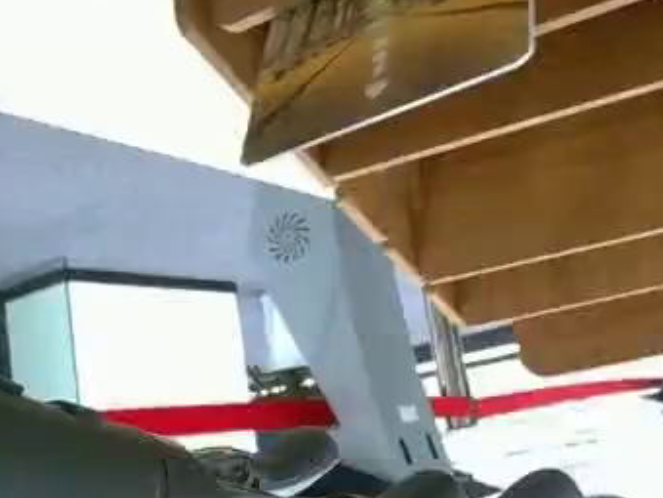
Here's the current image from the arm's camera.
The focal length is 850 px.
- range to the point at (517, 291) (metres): 0.25
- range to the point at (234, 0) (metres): 0.17
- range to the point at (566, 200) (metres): 0.23
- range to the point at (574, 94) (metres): 0.18
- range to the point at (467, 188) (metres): 0.24
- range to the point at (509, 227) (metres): 0.23
